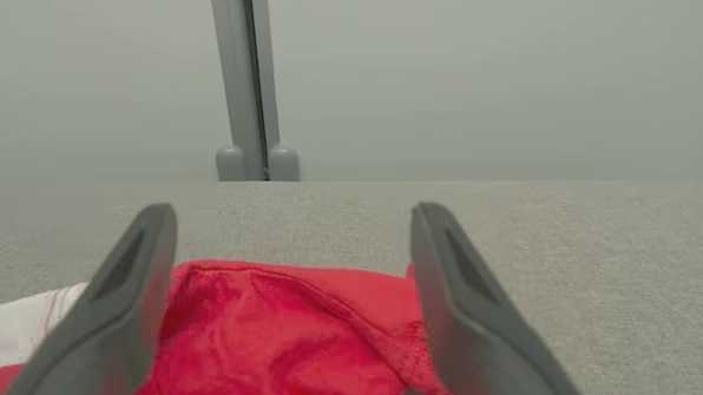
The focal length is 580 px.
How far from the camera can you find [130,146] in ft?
2.510

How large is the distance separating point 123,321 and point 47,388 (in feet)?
0.043

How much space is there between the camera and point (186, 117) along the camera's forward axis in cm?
74.1

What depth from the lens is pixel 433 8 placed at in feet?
2.159

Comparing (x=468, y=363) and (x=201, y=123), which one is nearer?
(x=468, y=363)

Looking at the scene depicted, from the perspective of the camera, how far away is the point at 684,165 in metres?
0.749

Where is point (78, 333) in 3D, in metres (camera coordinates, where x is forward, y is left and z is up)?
(0.072, 0.035, -0.018)

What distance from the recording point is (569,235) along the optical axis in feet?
1.232

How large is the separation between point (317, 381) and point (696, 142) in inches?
26.81

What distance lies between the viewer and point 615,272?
0.341m

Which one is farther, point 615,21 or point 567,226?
point 615,21

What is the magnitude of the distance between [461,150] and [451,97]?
74mm

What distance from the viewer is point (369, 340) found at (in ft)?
0.733

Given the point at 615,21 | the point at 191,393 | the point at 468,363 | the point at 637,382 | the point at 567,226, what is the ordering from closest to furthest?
1. the point at 468,363
2. the point at 191,393
3. the point at 637,382
4. the point at 567,226
5. the point at 615,21

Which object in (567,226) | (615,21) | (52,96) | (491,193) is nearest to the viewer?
(567,226)

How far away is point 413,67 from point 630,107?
0.257m

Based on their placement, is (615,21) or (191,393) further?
(615,21)

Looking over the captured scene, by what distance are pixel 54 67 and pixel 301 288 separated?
24.76 inches

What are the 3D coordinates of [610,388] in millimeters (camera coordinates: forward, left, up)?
(270, -111, -83)

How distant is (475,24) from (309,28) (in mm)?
189

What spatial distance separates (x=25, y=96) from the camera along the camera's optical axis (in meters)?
0.727

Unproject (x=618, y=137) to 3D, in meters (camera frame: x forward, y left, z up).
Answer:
(0.734, -0.318, 0.074)

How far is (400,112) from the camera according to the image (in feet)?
2.385
